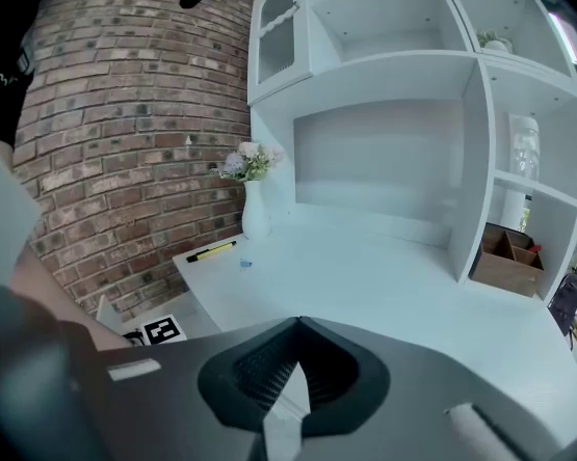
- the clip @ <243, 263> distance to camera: 39.1 cm.
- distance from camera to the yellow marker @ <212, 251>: 45.1 cm.
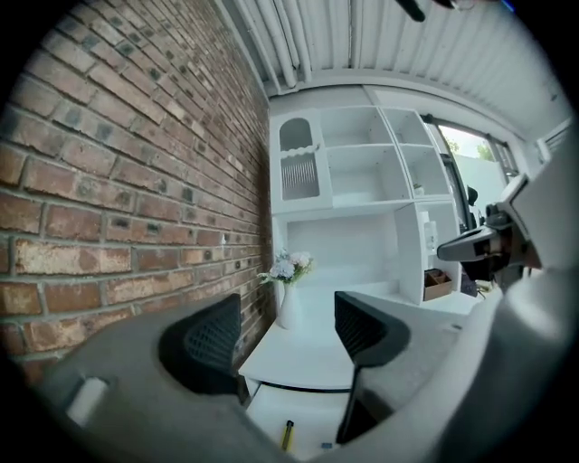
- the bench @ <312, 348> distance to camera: 36.0 cm.
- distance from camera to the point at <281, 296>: 62.3 cm.
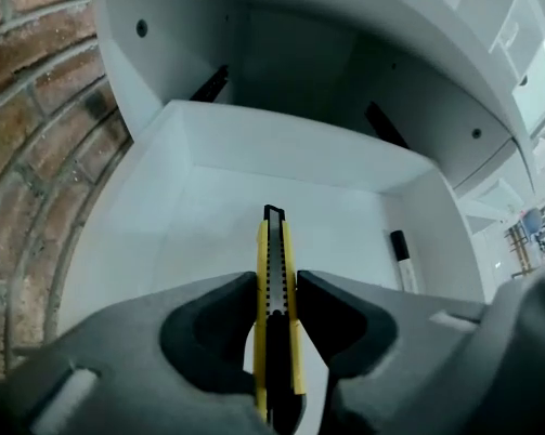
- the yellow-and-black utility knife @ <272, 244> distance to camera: 13.0 cm.
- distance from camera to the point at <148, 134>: 9.9 cm.
